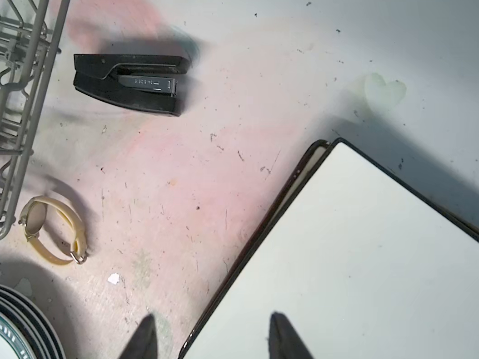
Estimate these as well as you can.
Want the black stapler farther from the image centre? Push it from which side, left or right? Answer: right
Viewed in portrait after an anticlockwise quarter-turn, does the black stapler lie toward the top or bottom? Answer: bottom
